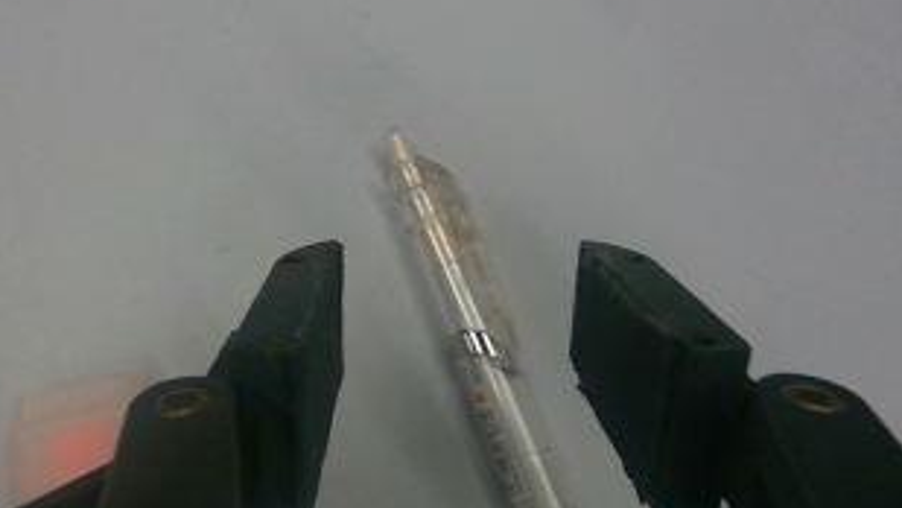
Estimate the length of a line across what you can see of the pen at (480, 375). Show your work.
True size ≈ 1.4 cm
Edges: (458, 383), (513, 364)
Size in pixels = √((513 − 458)² + (383 − 364)²) = 58 px
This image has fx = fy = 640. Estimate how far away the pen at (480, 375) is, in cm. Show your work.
Distance from the camera = focal length × true size / size in pixels = 640 × 1.4 / 58 = 15.4 cm
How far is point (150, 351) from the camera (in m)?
0.138
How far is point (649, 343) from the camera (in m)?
0.079
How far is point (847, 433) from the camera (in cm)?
6.4
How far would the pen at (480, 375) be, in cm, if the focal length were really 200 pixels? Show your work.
Distance from the camera = focal length × true size / size in pixels = 200 × 1.4 / 58 = 4.8 cm
